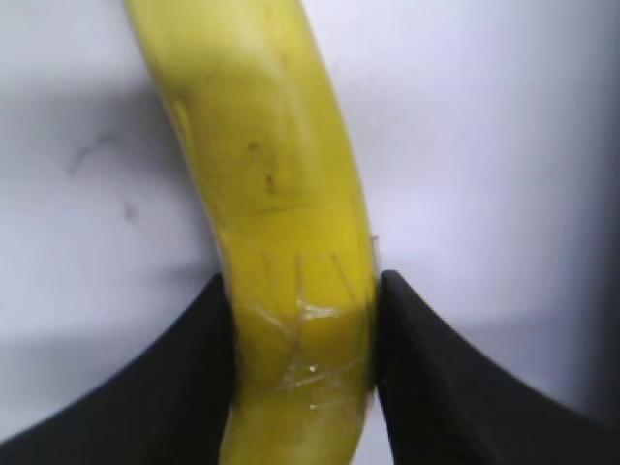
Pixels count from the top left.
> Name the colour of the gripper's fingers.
Black
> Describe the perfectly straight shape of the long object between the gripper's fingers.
It's curved, not straight.
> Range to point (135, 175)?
About 11.2 cm from the camera.
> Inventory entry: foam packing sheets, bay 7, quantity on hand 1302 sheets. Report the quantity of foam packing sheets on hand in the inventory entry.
The entry lists 1302 sheets on hand.
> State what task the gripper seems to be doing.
It seems to be grasping a banana, perhaps to pick it up or put it down.
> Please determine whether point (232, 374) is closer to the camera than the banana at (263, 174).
No.
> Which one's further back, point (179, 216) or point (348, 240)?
I think point (179, 216).
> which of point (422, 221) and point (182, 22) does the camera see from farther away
It's point (422, 221).
